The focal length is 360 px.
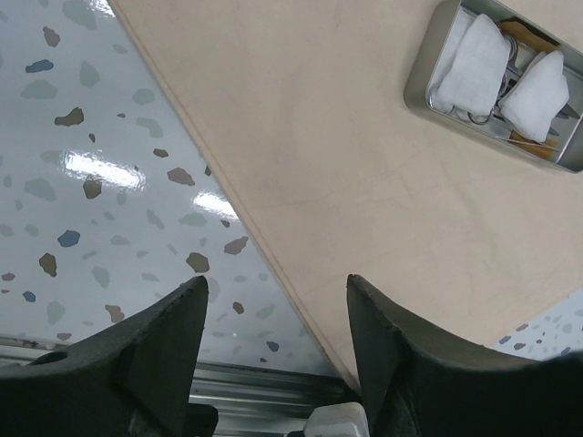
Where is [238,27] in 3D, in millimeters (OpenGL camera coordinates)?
(-41, 133, -242)

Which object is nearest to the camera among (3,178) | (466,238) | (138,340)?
(138,340)

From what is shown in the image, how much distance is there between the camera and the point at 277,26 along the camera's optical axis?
24.9 centimetres

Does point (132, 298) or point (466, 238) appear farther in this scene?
point (466, 238)

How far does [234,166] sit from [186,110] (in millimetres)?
53

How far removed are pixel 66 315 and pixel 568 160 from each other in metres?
0.485

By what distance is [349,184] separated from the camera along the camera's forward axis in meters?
0.303

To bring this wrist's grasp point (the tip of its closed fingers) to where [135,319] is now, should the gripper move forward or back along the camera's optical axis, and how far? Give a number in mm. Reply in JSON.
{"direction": "back", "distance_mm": 51}

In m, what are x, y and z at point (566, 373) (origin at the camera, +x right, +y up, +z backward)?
(0.028, -0.016, -0.036)

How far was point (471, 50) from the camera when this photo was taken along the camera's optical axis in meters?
0.289

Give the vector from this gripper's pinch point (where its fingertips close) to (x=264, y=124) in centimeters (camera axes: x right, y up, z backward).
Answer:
(-1.7, 9.8, -12.1)

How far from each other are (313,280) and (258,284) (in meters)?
0.051

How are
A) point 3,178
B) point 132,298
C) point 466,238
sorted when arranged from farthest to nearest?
1. point 466,238
2. point 132,298
3. point 3,178

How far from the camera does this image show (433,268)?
359mm

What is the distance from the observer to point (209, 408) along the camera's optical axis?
1.134 ft

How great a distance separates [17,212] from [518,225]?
448mm

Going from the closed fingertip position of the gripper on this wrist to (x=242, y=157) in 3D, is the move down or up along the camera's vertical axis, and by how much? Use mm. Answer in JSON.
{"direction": "up", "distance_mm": 74}

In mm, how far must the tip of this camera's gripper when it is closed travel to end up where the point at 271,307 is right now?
186

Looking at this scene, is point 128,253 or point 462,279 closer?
point 128,253

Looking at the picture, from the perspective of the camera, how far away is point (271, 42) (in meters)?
0.251

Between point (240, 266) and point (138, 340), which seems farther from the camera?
point (240, 266)

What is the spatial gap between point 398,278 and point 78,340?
29.0cm

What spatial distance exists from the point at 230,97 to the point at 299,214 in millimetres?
107

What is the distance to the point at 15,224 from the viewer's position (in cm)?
24.8

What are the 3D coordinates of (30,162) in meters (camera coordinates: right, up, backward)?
(-0.181, 0.040, -0.238)

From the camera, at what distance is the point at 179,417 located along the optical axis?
0.360 feet

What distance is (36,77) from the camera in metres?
0.223
